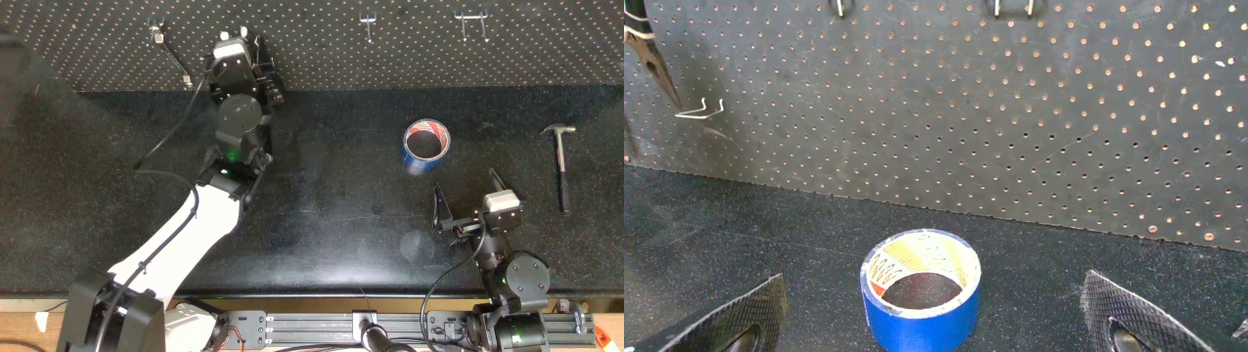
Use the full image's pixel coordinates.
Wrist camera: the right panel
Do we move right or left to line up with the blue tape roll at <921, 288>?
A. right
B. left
B
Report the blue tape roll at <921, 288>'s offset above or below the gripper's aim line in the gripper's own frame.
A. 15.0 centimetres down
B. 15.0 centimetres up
A
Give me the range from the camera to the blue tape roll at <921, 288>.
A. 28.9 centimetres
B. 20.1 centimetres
A
